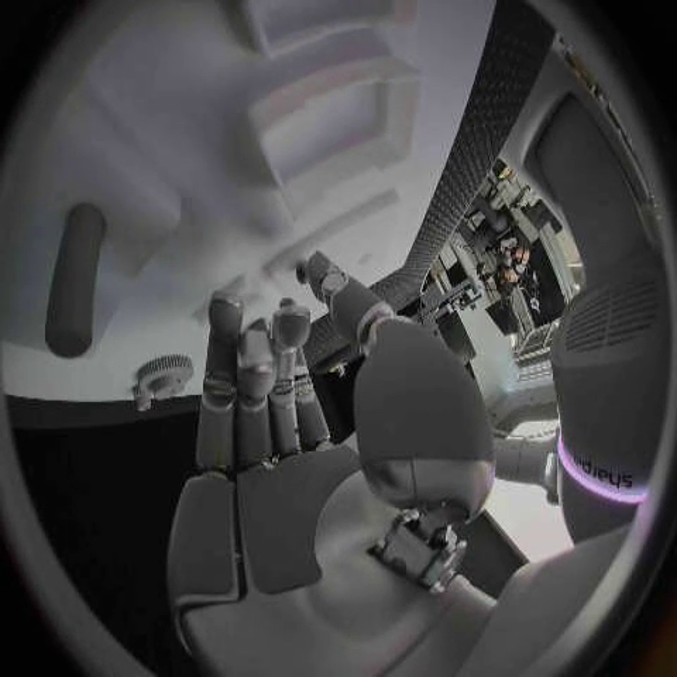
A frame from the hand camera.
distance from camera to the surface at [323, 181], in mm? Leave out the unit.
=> 91
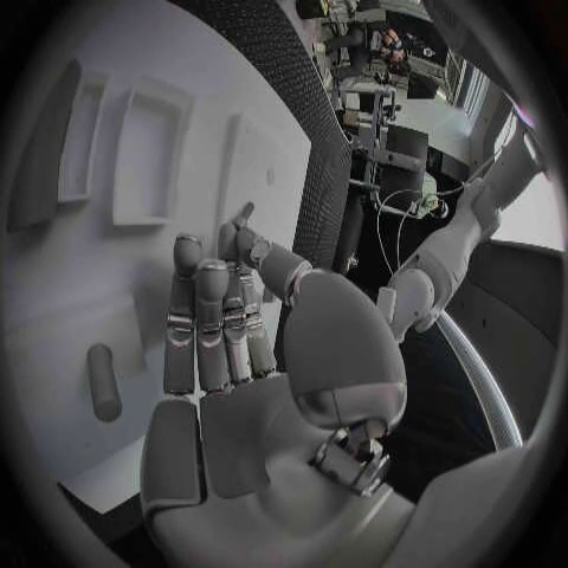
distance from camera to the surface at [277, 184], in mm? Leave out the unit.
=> 185
